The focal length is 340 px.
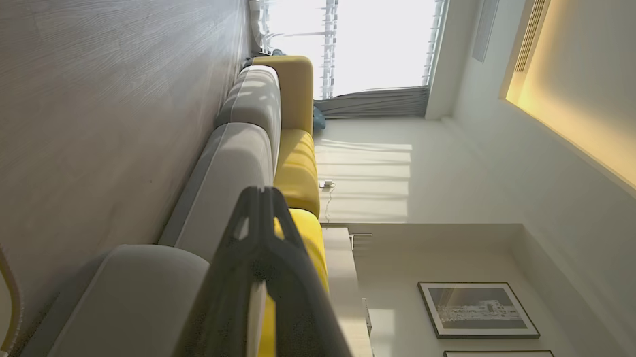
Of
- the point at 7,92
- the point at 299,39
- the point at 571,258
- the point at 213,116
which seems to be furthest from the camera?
the point at 299,39

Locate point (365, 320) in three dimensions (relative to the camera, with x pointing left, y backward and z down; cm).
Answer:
(-23.9, -184.1, 74.0)

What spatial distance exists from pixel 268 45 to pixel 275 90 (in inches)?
57.55

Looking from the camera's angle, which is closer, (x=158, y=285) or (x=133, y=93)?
(x=158, y=285)

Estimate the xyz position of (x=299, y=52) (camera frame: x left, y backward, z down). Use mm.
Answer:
(202, -3668, -1419)

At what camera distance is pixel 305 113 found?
3008 mm

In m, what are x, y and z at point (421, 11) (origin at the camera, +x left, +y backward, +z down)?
(-1.096, -3.622, -1.794)

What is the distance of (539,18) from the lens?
3.069 metres

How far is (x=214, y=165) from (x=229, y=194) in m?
0.223

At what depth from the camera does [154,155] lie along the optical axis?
3.522ft

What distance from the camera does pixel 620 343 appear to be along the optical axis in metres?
2.051

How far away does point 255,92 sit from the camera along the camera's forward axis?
2.109 metres

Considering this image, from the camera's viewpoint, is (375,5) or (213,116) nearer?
(213,116)

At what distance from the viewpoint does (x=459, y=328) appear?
223.1 centimetres

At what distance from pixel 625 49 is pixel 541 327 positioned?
6.363ft

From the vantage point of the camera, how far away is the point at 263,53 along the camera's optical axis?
135.91 inches

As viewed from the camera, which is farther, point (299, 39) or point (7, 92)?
point (299, 39)

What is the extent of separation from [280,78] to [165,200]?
1967 millimetres

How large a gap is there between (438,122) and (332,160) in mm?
1707

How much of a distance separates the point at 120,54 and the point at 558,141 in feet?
10.068

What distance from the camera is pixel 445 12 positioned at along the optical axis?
11.773 feet

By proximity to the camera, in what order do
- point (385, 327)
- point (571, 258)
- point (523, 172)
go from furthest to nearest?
1. point (523, 172)
2. point (571, 258)
3. point (385, 327)

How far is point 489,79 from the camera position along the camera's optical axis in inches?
141.15
